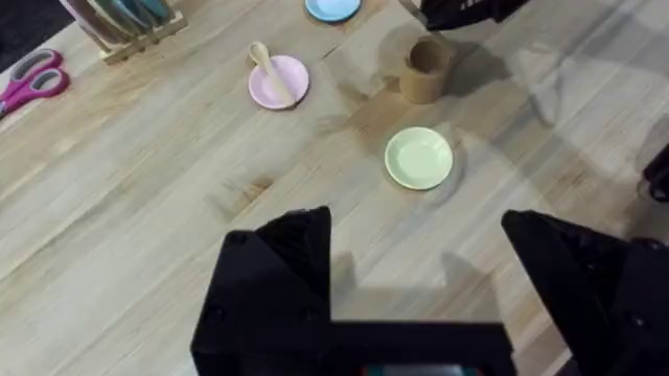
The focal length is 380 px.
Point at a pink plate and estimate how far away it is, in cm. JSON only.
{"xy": [291, 69], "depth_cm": 50.4}
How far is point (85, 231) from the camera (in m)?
0.467
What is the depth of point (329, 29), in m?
0.527
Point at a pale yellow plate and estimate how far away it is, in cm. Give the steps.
Pixel: (419, 151)
Endpoints: (395, 135), (441, 181)
Span in pixels = √((441 - 395)² + (181 - 135)²) = 65 px
Real span ≈ 7.7 cm
Depth = focal length × real span / span in pixels = 380 × 7.7 / 65 = 45.0 cm
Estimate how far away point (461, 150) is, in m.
0.462
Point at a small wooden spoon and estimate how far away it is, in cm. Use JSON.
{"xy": [258, 52], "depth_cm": 51.1}
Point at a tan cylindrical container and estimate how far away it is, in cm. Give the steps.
Pixel: (429, 62)
Endpoints: (405, 64), (446, 76)
Span in pixels = √((446 - 405)² + (76 - 64)²) = 43 px
Real span ≈ 4.9 cm
Depth = focal length × real span / span in pixels = 380 × 4.9 / 43 = 43.3 cm
